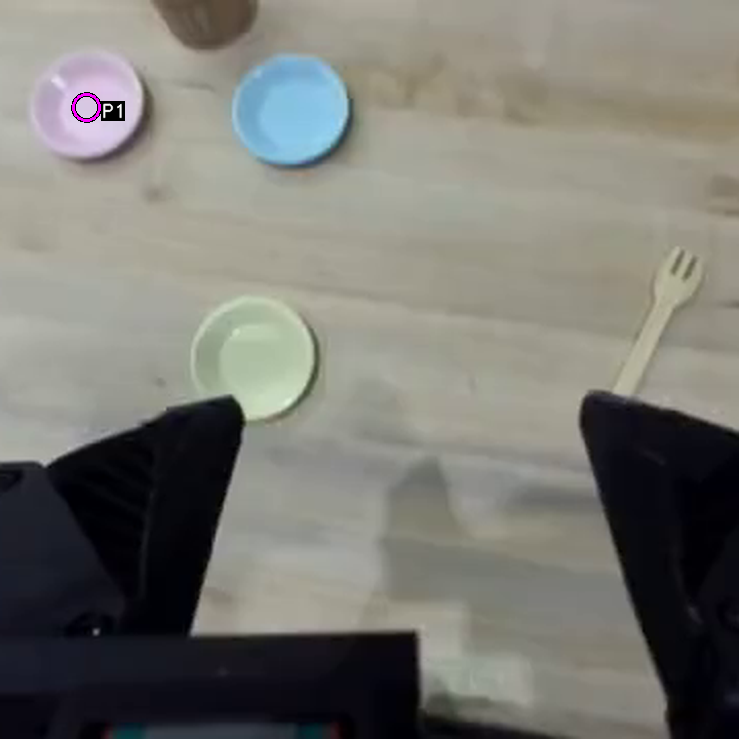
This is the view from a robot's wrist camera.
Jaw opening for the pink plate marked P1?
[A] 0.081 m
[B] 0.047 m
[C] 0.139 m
A
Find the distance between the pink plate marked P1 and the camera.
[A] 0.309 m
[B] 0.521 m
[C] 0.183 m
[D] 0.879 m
B
